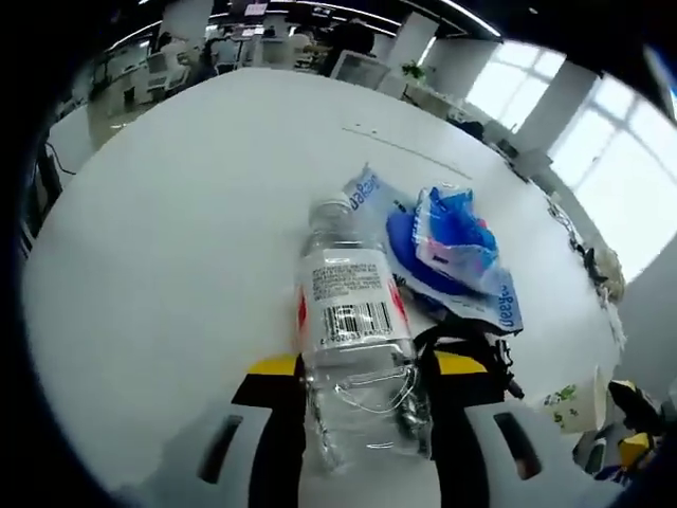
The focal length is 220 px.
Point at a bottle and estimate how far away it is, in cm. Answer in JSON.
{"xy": [367, 402], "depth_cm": 8.5}
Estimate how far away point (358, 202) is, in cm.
20.1
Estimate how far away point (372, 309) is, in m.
0.100
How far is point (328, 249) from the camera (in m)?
0.117
